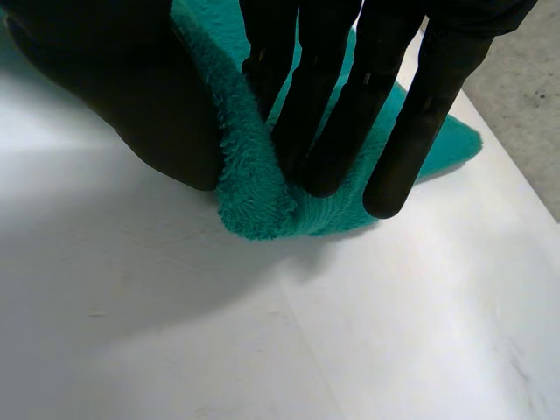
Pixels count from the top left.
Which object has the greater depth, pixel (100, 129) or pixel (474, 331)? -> pixel (474, 331)
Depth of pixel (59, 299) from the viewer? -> 9.9cm
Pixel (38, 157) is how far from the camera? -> 11.5cm
